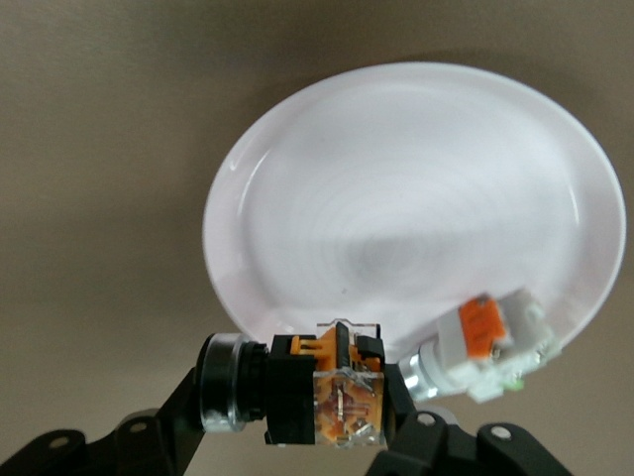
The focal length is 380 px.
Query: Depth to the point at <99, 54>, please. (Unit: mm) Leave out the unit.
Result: 158
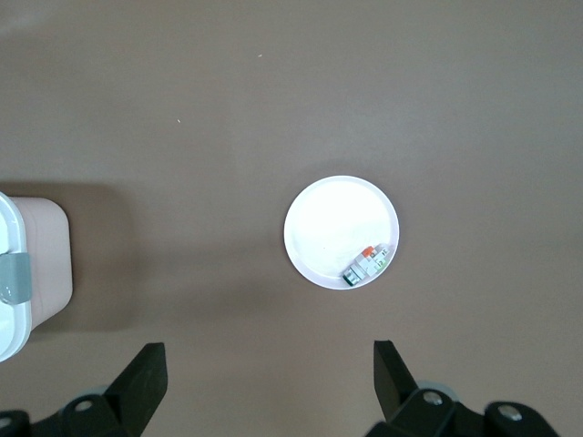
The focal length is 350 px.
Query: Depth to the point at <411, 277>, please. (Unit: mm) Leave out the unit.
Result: 586
